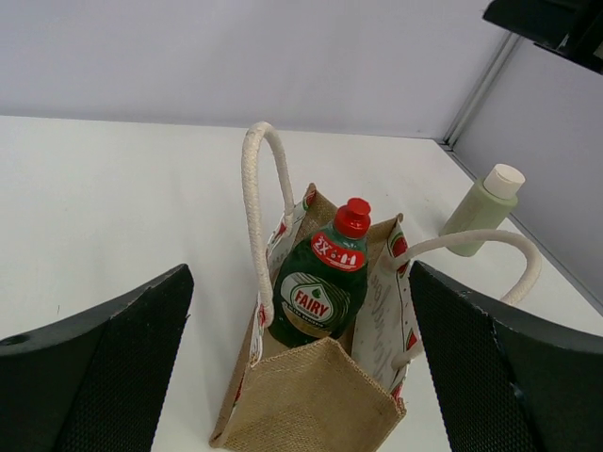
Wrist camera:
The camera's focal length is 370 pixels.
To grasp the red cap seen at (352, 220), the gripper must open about 3.0 centimetres.
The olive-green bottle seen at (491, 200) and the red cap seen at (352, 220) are 34.2 centimetres apart.
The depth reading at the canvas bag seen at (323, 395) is 27.7 centimetres.
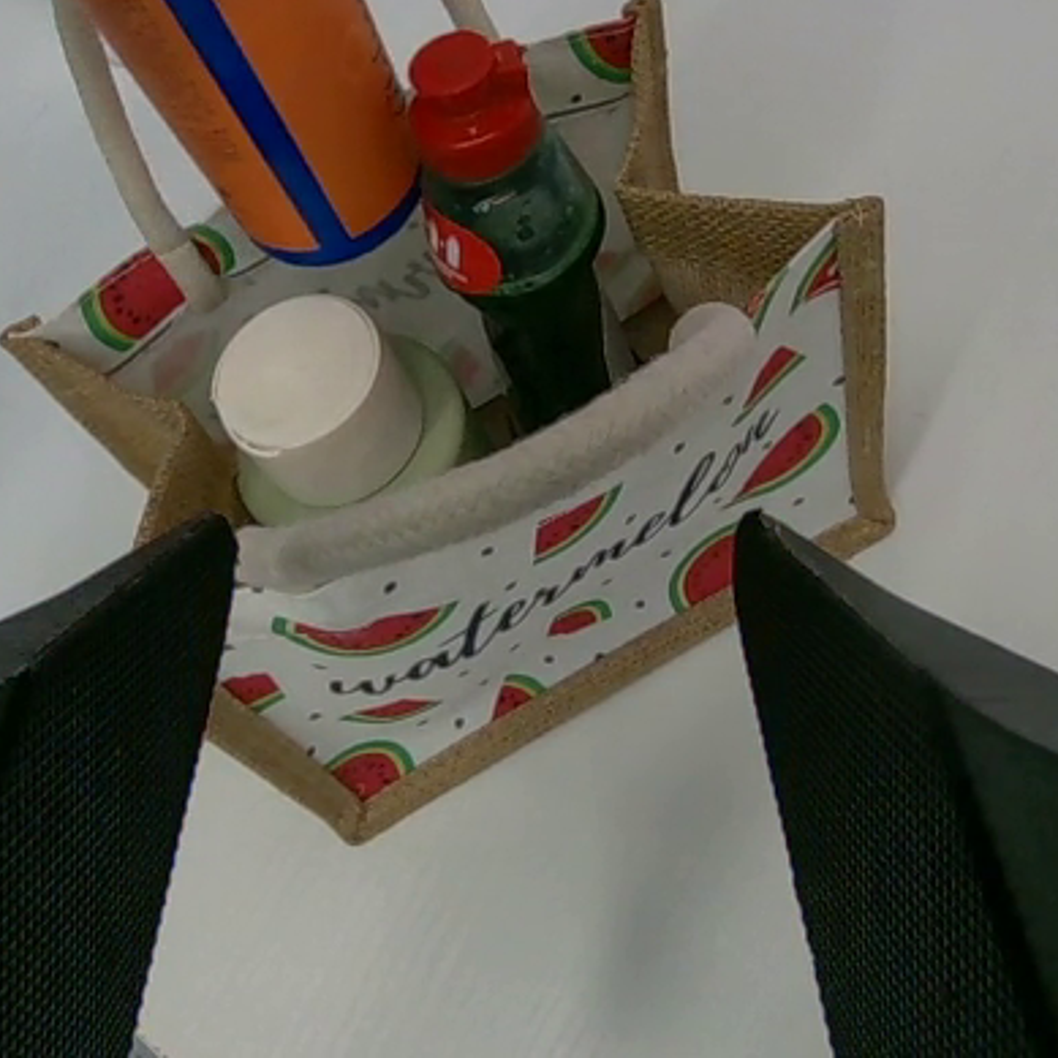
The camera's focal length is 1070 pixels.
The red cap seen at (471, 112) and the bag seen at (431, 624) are 12.5 centimetres apart.
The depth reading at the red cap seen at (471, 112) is 24.9 centimetres.
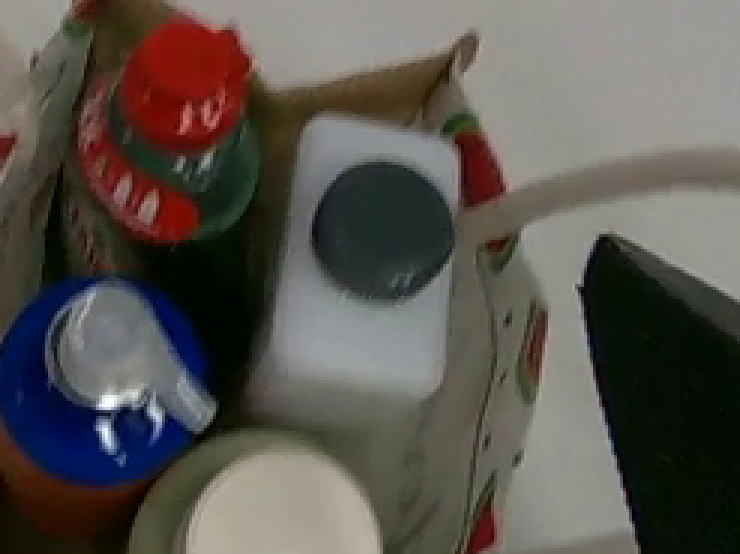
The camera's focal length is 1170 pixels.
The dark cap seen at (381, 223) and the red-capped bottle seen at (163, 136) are 5.9 centimetres apart.
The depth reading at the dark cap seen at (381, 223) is 29.4 centimetres.
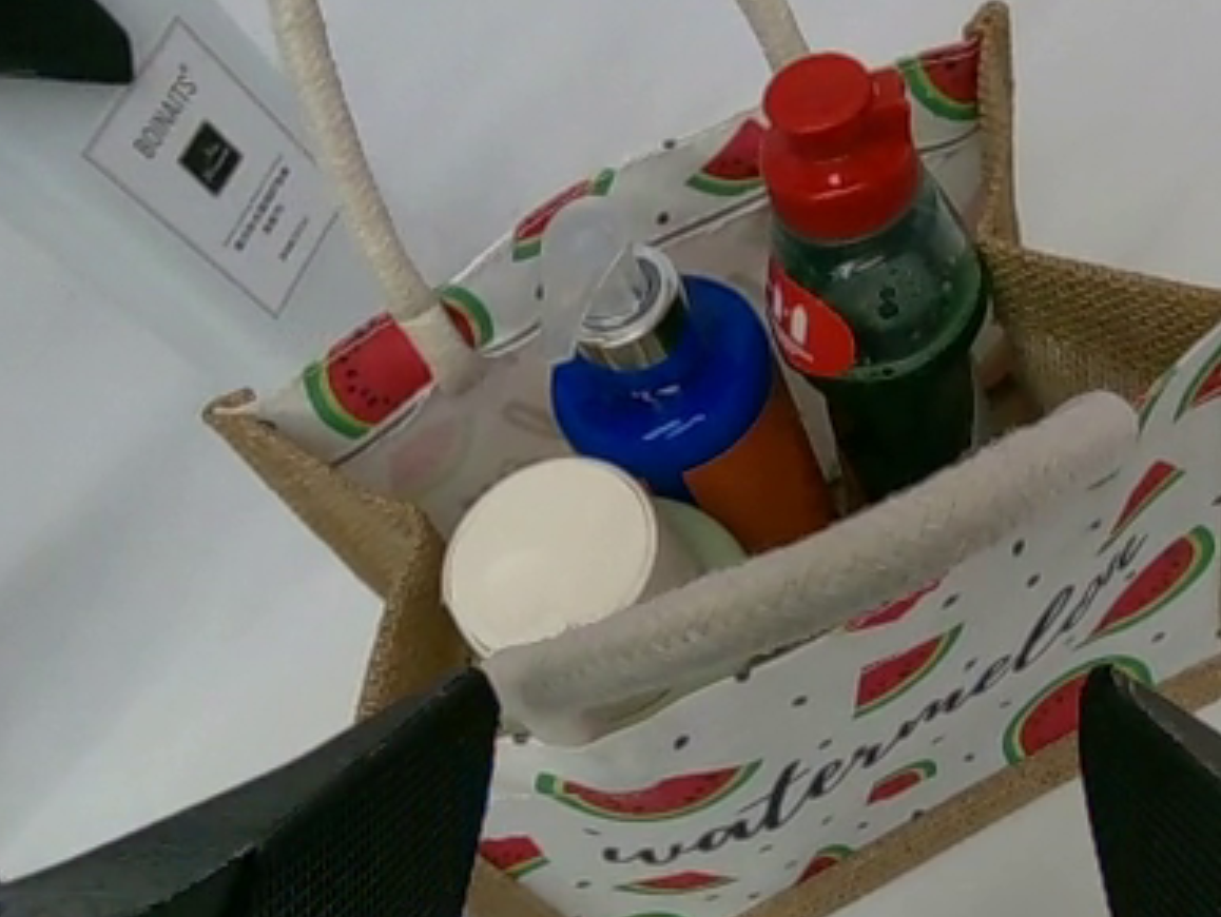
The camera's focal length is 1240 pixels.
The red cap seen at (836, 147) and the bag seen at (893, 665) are 10.3 centimetres apart.
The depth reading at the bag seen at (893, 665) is 25.6 centimetres.
